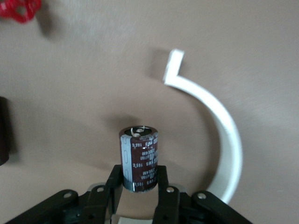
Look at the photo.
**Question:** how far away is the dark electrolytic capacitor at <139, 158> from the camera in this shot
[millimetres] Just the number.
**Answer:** 134

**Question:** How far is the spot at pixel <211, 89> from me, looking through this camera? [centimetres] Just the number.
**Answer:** 17

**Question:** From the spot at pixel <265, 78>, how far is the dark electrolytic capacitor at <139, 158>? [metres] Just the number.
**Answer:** 0.13

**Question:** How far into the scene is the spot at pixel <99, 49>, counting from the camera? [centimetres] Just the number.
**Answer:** 15

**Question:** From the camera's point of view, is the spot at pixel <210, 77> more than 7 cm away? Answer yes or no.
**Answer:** Yes.

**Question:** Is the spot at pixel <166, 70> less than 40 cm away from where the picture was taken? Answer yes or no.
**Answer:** Yes.

